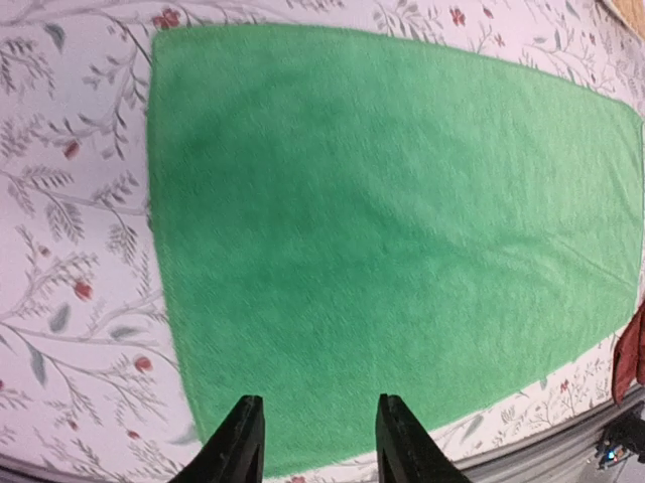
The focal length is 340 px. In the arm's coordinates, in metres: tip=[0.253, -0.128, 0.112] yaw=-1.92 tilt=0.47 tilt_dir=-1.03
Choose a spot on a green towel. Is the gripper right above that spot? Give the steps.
Green towel: pixel (397, 216)
Spot straight below the gripper: (265, 312)
Offset right in the picture ~ 0.082 m
Offset up in the picture ~ 0.054 m
Picture right, in the arm's axes = (cos(yaw), sin(yaw)) = (cos(-1.92), sin(-1.92)) = (-0.342, -0.940)
Picture up, in the arm's axes = (-sin(yaw), cos(yaw)) = (0.940, -0.342)
Move = offset right * picture right + offset up * picture up = 0.082 * (-0.342, -0.940) + 0.054 * (0.940, -0.342) = (0.023, -0.096) m
Target = tip + move = (0.253, -0.128) + (0.023, -0.096) = (0.276, -0.224) m
Length of the move = sqrt(0.023**2 + (-0.096)**2) = 0.099 m
Lined up (within 0.02 m)? 0.099 >= 0.02, so no
